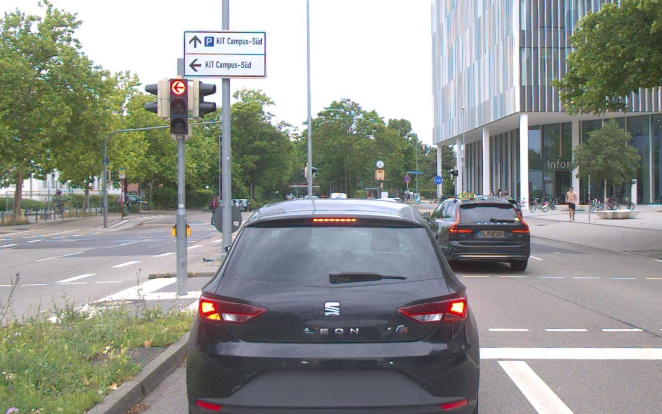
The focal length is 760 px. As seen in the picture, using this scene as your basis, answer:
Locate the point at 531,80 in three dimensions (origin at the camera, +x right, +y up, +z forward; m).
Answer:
(17.44, 10.48, 65.14)

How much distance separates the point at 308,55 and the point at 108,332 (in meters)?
36.2

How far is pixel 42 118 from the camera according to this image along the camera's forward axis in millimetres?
44256

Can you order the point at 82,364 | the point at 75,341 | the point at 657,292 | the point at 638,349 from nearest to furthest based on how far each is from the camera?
1. the point at 82,364
2. the point at 75,341
3. the point at 638,349
4. the point at 657,292

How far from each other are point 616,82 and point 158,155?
56.3 meters

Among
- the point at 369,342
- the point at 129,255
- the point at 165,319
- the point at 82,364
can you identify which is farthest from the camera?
the point at 129,255

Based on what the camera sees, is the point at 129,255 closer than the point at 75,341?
No

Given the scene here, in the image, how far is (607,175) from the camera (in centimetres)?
4932

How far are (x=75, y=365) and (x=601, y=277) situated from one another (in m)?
11.1

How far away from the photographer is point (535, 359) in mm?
6890

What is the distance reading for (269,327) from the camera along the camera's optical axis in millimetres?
4065

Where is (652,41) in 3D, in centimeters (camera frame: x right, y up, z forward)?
(983, 482, 2275)

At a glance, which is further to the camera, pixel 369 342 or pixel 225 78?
pixel 225 78

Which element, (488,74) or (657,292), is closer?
(657,292)

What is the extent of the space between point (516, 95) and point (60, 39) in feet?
122

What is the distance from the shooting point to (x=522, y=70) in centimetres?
6578

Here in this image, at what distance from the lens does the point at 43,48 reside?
4478 cm

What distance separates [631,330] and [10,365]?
639 cm

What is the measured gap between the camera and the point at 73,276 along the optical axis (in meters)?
16.5

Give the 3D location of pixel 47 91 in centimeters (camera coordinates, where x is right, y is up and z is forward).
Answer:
(-1606, 628, 4431)

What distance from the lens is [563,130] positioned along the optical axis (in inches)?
3000

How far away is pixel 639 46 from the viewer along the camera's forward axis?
20.5 m

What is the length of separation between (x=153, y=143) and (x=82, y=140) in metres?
24.9
